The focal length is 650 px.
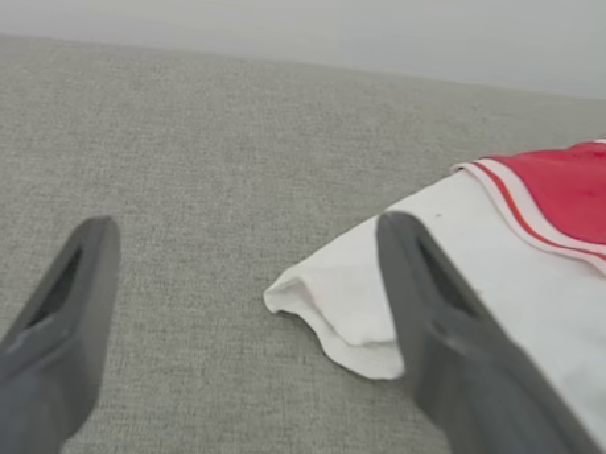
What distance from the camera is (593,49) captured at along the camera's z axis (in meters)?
0.600

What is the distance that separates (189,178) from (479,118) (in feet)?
0.525

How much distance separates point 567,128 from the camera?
13.77 inches

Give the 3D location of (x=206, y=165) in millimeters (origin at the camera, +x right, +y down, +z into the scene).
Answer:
(-45, -29, 301)

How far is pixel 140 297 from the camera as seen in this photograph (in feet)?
0.788

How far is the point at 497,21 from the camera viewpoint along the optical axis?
1.874 feet

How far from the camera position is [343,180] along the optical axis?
301mm

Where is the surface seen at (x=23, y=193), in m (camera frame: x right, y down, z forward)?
(-0.121, -0.014, 0.275)

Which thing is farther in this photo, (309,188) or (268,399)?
(309,188)

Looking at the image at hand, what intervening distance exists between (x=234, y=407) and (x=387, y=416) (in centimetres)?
4.8

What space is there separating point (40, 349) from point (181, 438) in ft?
0.458

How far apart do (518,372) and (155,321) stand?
178 millimetres

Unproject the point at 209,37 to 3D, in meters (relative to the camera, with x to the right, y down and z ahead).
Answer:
(-0.082, -0.167, 0.555)

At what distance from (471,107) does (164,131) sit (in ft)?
0.547

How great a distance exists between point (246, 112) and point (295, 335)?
14.4 centimetres

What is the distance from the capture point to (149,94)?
0.346 metres

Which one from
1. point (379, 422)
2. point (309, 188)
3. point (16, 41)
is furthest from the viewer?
point (16, 41)

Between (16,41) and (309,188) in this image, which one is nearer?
(309,188)

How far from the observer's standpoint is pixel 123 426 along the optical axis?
20.6 centimetres

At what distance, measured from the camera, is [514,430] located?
0.232 feet

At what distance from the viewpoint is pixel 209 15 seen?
1.779 feet

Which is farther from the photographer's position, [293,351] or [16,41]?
[16,41]

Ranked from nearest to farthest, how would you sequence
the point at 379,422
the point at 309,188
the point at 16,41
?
the point at 379,422, the point at 309,188, the point at 16,41
